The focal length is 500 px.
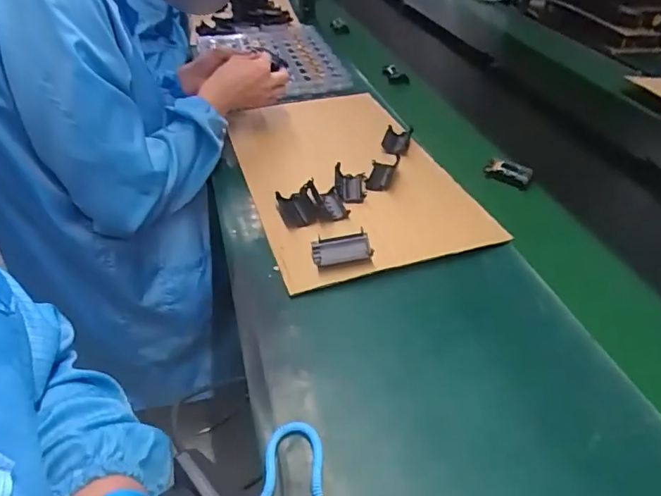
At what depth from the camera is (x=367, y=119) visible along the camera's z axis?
896mm

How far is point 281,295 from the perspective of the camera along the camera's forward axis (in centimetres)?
58.3

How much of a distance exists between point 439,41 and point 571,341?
1004 mm

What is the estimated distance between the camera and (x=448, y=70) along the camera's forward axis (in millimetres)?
1353

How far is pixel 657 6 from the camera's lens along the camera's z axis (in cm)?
129.5

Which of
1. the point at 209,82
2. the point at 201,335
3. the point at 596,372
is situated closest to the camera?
the point at 596,372

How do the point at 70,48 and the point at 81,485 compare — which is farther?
the point at 70,48

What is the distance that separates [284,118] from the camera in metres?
0.953

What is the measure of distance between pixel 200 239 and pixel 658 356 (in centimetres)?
67.7

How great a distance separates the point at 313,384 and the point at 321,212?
26.5 cm

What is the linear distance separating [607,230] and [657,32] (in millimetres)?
857

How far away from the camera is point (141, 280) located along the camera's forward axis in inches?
32.38

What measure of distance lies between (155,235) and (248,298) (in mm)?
333

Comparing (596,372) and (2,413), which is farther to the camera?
(596,372)

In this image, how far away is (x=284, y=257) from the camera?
0.642 m

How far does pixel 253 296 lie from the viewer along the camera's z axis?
0.568 m

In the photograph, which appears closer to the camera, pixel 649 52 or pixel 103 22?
pixel 103 22

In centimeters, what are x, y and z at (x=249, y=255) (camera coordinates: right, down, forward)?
(-10.2, 0.9, 63.2)

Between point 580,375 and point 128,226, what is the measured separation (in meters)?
0.610

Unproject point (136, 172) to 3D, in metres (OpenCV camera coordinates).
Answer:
(-0.255, -0.098, 0.662)

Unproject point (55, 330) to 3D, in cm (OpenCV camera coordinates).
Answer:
(-20.2, 6.1, 37.2)

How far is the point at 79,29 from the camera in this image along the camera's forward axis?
59.1 cm

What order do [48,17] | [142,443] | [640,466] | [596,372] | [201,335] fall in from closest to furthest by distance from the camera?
[142,443]
[640,466]
[596,372]
[48,17]
[201,335]
